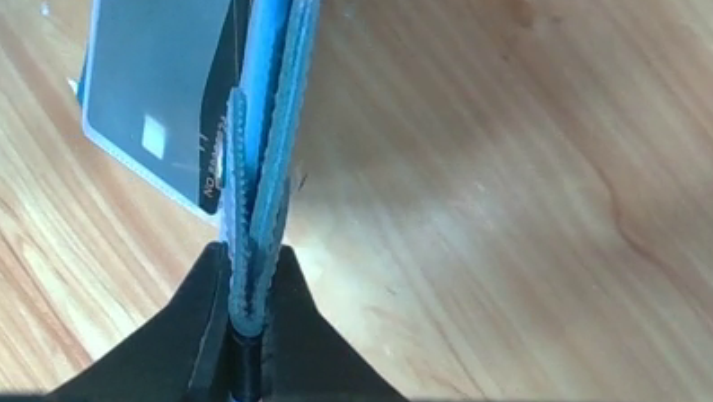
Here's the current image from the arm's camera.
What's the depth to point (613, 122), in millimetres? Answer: 189 millimetres.
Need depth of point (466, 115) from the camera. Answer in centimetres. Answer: 20.1 centimetres.
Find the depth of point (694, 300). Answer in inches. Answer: 7.8 inches.
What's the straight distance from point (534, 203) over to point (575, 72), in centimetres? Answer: 3.5 centimetres.
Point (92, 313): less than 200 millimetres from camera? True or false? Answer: False.
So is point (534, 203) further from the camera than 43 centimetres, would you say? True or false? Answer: False.
